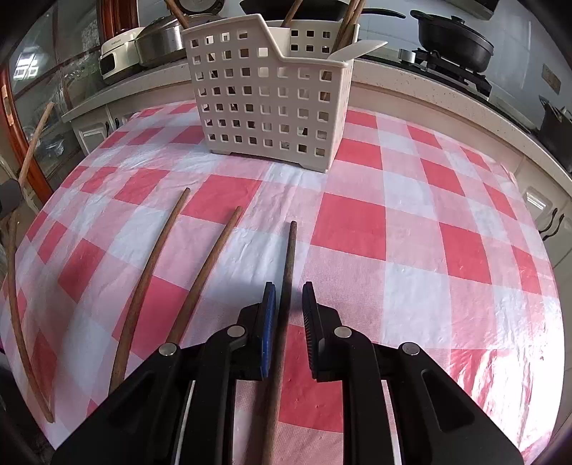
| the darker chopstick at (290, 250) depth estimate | 0.15 m. |
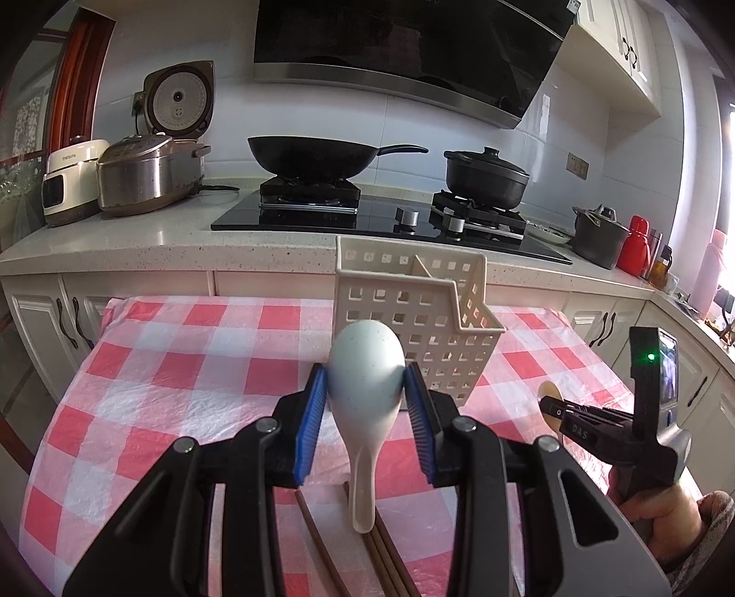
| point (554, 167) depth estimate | 0.97 m. |
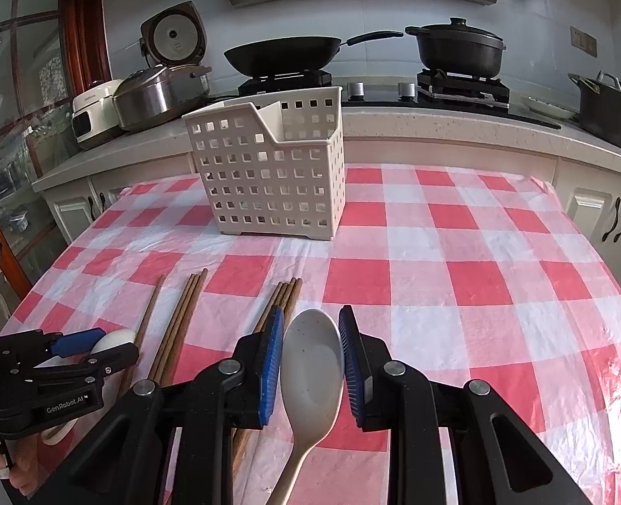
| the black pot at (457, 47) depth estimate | 0.43 m. |
